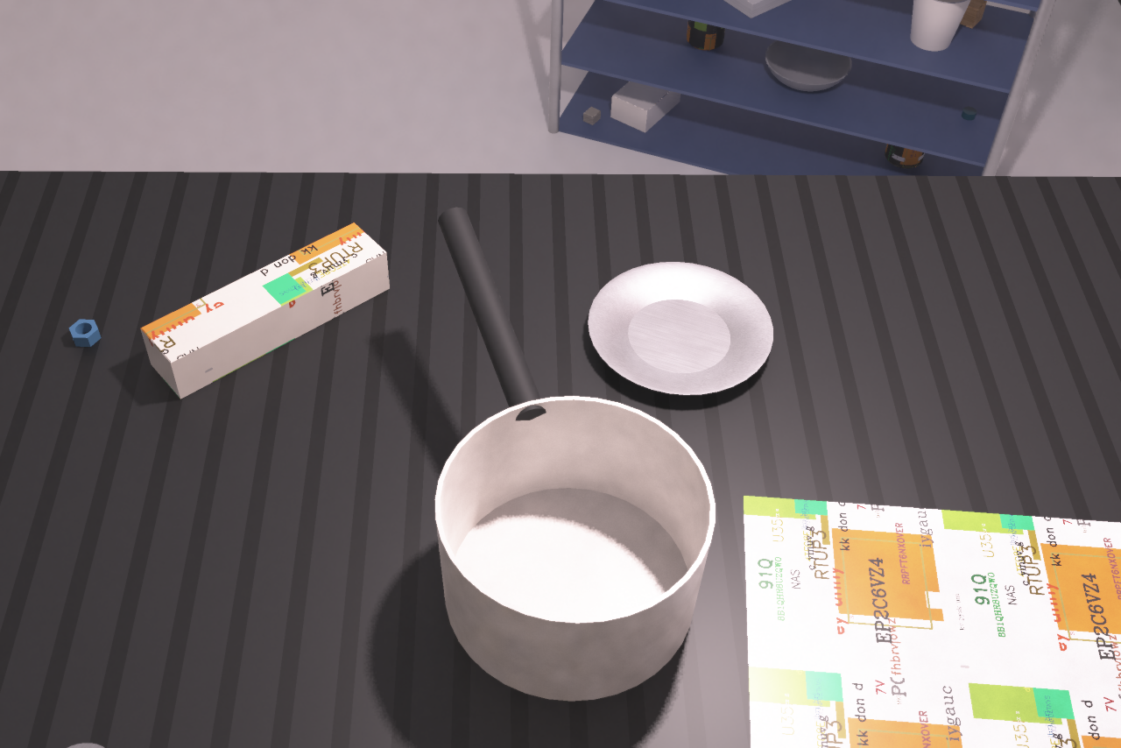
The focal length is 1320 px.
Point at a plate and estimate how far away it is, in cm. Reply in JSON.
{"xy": [680, 328], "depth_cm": 103.1}
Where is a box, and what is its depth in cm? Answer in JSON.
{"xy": [265, 309], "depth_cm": 98.0}
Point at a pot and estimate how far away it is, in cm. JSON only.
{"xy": [565, 525], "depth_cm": 90.1}
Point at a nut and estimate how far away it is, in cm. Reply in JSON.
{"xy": [83, 328], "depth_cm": 101.1}
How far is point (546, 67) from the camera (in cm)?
247.3
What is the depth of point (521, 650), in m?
0.781
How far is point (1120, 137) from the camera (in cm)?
237.8
